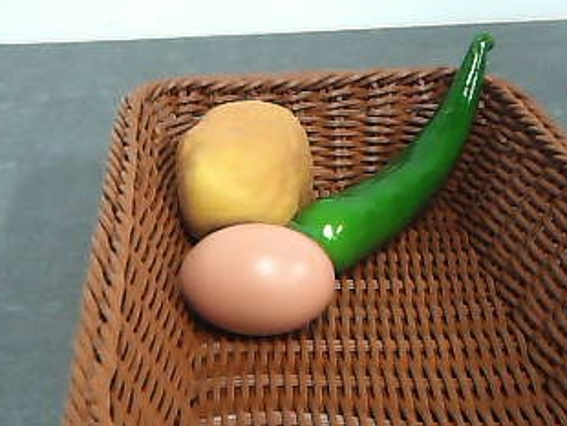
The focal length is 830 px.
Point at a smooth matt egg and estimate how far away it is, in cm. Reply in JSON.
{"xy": [258, 280], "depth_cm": 30.7}
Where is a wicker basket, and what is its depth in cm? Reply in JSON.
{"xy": [511, 395], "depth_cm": 30.0}
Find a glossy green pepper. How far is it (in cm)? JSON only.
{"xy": [352, 222], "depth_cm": 35.3}
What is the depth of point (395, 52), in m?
0.661
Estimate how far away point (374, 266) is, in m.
0.376
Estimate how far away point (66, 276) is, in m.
0.393
